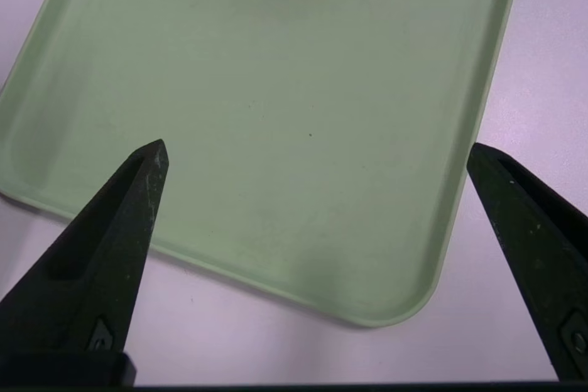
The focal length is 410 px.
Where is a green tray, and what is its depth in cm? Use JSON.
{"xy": [293, 54], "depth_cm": 24.5}
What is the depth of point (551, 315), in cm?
8.4
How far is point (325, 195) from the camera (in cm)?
22.8
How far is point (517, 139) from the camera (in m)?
0.228
